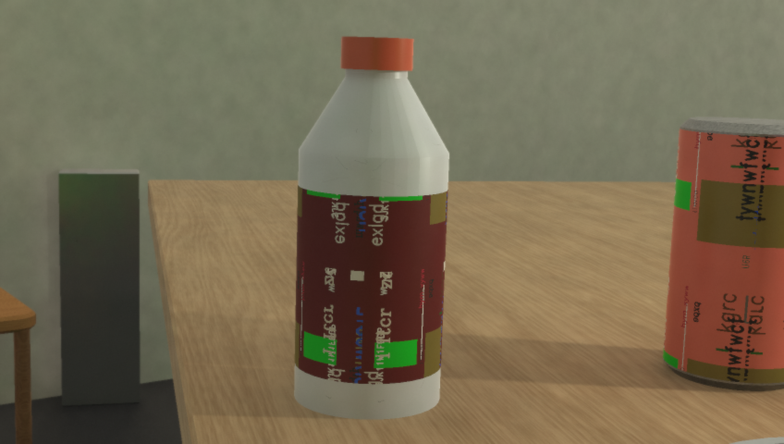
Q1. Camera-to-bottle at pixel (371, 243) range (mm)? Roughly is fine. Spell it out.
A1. four hundred twenty-nine millimetres

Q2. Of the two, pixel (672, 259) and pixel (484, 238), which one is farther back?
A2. pixel (484, 238)

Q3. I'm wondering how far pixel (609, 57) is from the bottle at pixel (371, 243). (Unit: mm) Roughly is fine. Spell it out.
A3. three thousand five hundred ninety-six millimetres

